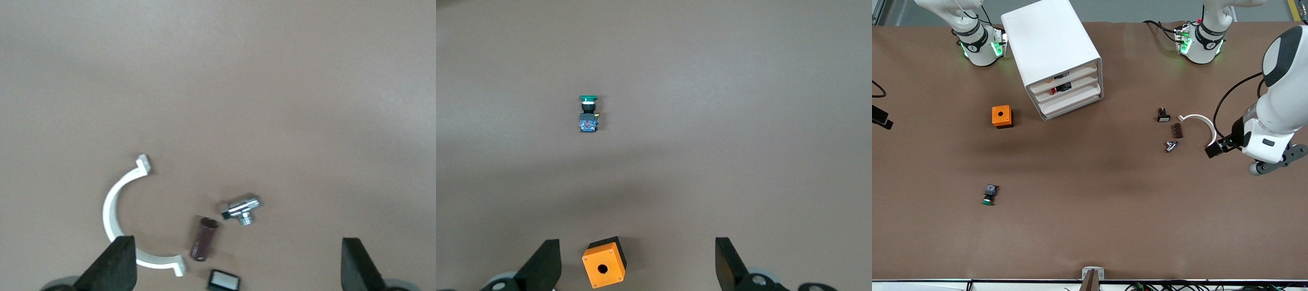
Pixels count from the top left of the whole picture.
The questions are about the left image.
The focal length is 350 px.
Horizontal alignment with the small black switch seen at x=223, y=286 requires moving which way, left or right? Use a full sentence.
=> With respect to the fingers, the small black switch seen at x=223, y=286 is located on the left.
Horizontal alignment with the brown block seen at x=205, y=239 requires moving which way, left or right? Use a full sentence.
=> With respect to the fingers, the brown block seen at x=205, y=239 is located on the left.
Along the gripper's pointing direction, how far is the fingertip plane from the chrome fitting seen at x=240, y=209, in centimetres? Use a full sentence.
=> The fingertips would draw level with the chrome fitting seen at x=240, y=209 after a forward move of 35.7 cm.
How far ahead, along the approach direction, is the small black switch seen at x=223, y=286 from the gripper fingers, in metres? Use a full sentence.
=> For the fingertips to be even with the small black switch seen at x=223, y=286, the arm must advance 0.360 m.
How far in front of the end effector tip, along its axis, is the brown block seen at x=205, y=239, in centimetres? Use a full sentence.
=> Counting only the direction the gripper points, the brown block seen at x=205, y=239 is ahead of the jaw tips by 35.9 cm.
